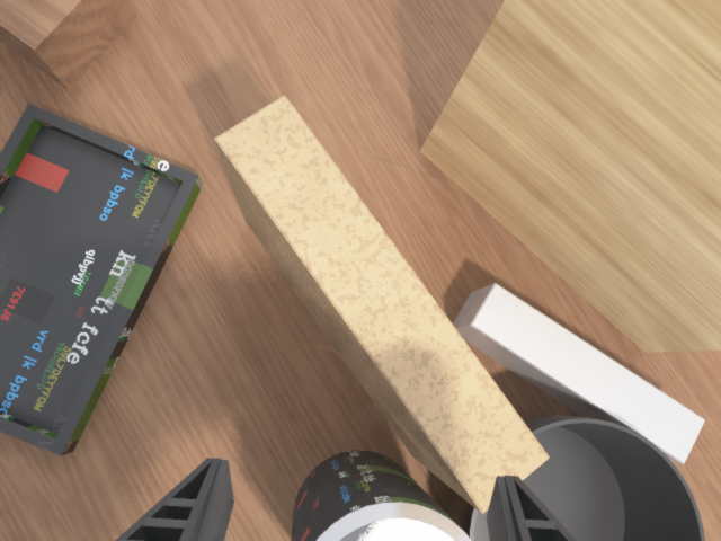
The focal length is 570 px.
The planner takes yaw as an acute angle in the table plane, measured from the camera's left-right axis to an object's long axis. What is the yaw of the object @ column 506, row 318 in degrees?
33

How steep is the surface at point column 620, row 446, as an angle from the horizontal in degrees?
83

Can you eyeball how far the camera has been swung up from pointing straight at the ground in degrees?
11

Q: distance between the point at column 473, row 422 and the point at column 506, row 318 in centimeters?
9.8

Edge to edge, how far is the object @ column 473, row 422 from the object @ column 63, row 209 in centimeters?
3.0

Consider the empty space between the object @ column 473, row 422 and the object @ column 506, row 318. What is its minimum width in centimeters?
2.7

